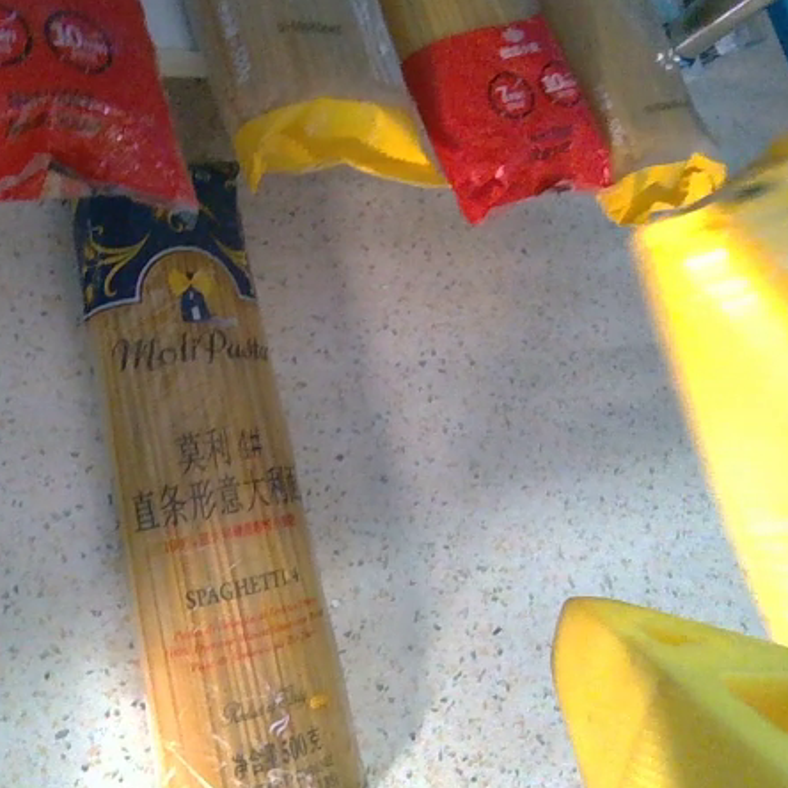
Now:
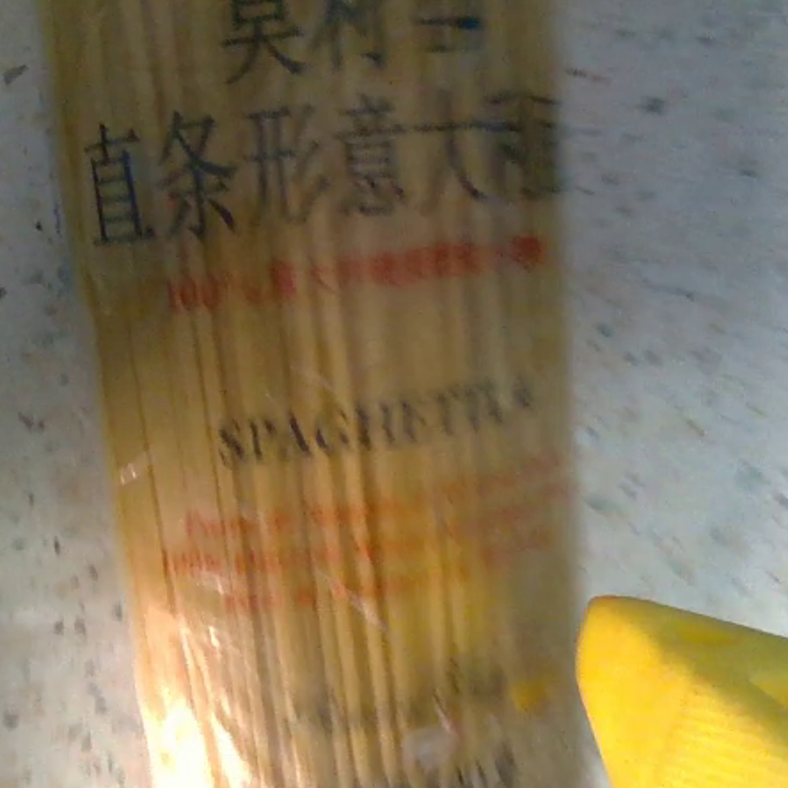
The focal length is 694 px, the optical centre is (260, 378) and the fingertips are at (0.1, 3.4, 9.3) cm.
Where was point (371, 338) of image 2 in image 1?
[236, 556]
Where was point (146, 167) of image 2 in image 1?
[155, 503]
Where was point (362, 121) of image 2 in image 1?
[226, 482]
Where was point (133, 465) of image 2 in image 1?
[150, 616]
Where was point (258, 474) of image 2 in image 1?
[201, 611]
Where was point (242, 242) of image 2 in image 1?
[190, 526]
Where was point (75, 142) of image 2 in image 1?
[127, 496]
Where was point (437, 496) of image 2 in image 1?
[267, 615]
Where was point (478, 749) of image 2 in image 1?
[300, 727]
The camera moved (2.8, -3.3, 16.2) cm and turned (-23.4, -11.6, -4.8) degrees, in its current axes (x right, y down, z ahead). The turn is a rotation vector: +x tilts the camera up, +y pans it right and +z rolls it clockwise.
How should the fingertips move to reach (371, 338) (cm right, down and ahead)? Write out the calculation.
Match in image 1: (236, 556)
Lens distortion: too large to triangulate
Depth ≈ 8.6 cm
Right of the camera = (x − centre x) × depth ÷ focal length = (371 − 260) × 8.6 ÷ 694 = 1.4 cm
Down from the camera = (y − centre y) × depth ÷ focal length = (338 − 378) × 8.6 ÷ 694 = -0.5 cm
Offset = (right, down, depth) − fingertips = (1.4, -0.5, 8.6) − (0.1, 3.4, 9.3) = (1.3, -3.9, -0.7) cm
Would the fingertips close on that exact spot? no
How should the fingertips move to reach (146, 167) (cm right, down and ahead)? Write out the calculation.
Match in image 1: (155, 503)
Lens distortion: small
Without the rotation = (155, 503) rotated by (23.4, 11.6, 4.8) degrees = (300, 212)
Shift in x = 300 − 146 = 154 px
Pixels from centre = 300 − 260 = 40 px
Depth = (focal length × move right − pixels from centre × move ahead) ÷ shift = (694 × 2.8 − 40 × 16.2) ÷ 154 = (1943.2 − 648) ÷ 154 = 1295.2 ÷ 154 = 8.4 cm
Right of the camera = (x − centre x) × depth ÷ focal length = (146 − 260) × 8.4 ÷ 694 = -1.4 cm
Down from the camera = (y − centre y) × depth ÷ focal length = (167 − 378) × 8.4 ÷ 694 = -2.6 cm
Offset = (right, down, depth) − fingertips = (-1.4, -2.6, 8.4) − (0.1, 3.4, 9.3) = (-1.5, -6.0, -0.9) cm
Would the fingertips close on that exact spot? no
